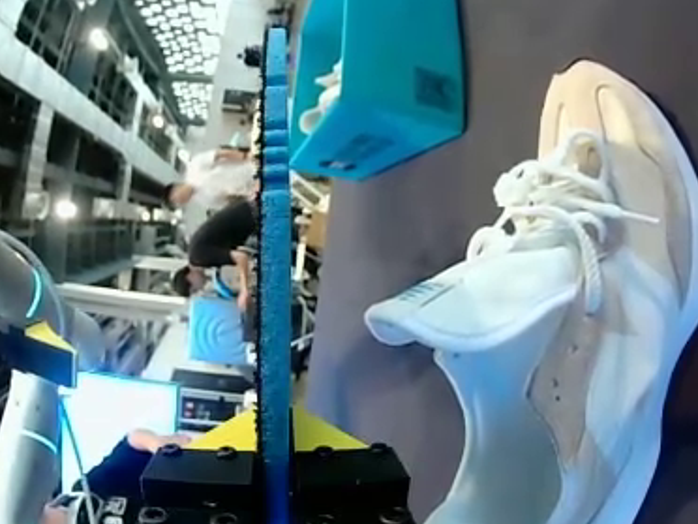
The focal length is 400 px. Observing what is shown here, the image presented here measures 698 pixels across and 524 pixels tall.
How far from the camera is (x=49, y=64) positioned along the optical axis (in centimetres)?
453.1

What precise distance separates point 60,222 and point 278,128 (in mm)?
7840

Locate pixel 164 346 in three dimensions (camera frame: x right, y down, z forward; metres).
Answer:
(-2.927, 1.378, 5.737)

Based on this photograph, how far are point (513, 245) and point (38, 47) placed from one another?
709.2cm

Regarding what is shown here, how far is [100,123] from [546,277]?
8305mm

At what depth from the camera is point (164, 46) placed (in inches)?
257.54

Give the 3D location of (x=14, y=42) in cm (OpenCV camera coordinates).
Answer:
(-448.7, -318.0, 336.3)

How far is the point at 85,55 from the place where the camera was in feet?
17.89

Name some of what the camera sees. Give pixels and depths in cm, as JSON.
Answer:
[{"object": "shoe", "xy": [569, 365], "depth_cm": 13.2}, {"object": "insole", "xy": [274, 271], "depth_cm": 9.5}]

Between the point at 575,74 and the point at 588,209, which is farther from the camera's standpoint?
the point at 575,74

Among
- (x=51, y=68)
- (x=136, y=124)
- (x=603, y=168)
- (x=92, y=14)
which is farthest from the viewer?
(x=136, y=124)

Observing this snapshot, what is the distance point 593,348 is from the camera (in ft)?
0.44

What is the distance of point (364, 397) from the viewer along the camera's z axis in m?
0.59

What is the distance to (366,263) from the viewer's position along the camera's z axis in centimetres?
66.5

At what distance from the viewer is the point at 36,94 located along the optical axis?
4318 mm

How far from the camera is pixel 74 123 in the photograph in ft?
18.38

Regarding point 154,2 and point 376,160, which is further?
point 154,2

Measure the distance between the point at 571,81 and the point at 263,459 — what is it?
0.23 m
